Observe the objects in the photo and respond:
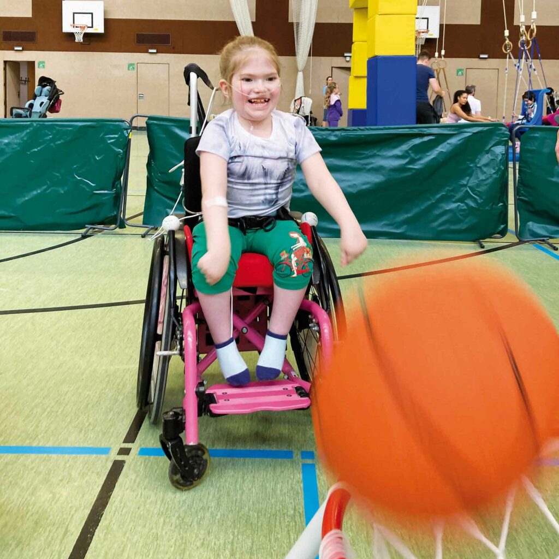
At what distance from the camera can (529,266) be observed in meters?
4.25

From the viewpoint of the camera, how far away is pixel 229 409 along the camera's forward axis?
1712 mm

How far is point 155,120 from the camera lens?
5.07 m

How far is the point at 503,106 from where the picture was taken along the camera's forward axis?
19.6m

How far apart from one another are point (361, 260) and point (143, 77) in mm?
16850

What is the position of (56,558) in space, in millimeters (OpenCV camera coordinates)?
(-472, 590, 1393)

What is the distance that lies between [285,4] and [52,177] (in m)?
15.2

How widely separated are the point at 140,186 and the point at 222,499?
723cm

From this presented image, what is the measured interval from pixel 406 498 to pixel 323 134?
4.36m

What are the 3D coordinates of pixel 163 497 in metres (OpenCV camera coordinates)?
(-0.29, 0.54, 1.64)

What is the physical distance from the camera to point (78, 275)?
154 inches

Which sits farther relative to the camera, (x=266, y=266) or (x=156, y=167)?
(x=156, y=167)

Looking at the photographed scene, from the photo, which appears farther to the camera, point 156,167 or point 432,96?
point 432,96

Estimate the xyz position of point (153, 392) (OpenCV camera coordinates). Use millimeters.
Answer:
(-393, 352, 2053)

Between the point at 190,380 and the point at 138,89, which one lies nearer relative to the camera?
the point at 190,380

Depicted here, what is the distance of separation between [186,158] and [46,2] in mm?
19656

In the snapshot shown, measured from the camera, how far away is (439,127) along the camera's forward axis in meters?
4.87

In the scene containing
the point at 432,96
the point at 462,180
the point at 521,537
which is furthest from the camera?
the point at 432,96

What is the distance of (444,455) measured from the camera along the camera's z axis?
2.49 feet

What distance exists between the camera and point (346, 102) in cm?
1995

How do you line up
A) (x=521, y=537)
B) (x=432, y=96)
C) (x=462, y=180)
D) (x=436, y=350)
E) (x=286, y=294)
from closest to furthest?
(x=436, y=350) < (x=521, y=537) < (x=286, y=294) < (x=462, y=180) < (x=432, y=96)

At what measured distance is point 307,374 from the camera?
2.15 metres

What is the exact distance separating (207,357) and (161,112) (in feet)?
61.2
